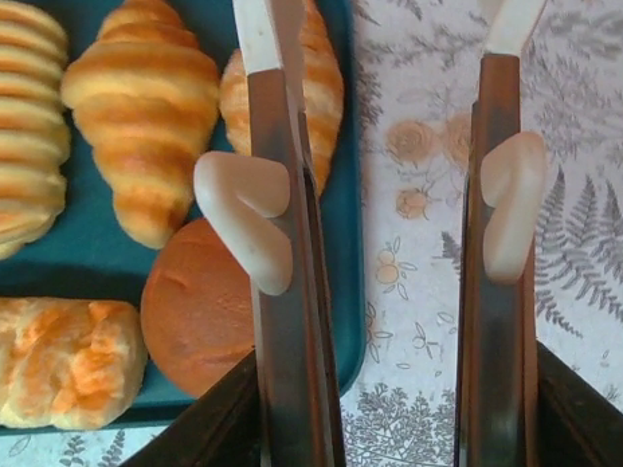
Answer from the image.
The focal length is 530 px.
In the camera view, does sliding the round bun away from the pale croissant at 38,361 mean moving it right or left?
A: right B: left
A
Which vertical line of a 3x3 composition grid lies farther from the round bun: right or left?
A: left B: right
B
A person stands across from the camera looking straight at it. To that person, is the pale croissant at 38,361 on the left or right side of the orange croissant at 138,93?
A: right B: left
A
